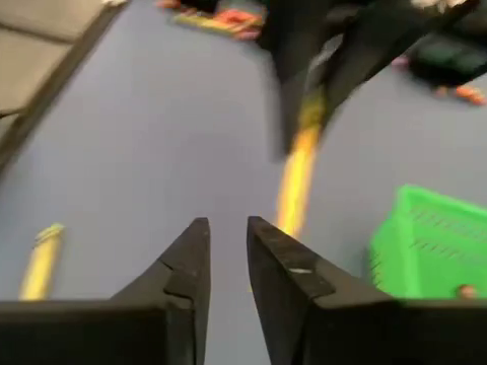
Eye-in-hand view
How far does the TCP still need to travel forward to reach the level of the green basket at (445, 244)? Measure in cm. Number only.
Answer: 11.4
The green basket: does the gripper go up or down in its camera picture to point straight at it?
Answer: down
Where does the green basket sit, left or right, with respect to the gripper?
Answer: right
